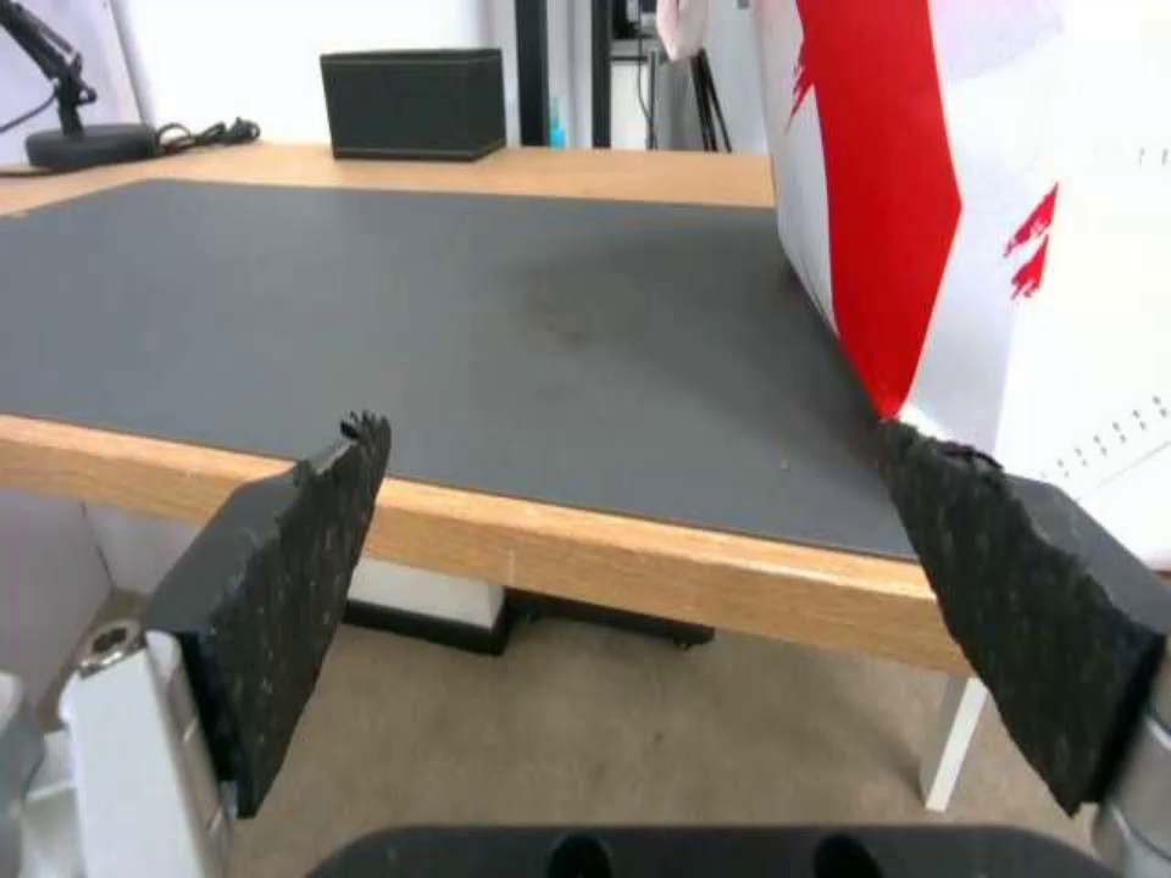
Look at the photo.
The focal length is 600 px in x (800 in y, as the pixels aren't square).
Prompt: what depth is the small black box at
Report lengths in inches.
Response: about 29.2 inches

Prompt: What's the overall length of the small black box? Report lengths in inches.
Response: about 8.8 inches

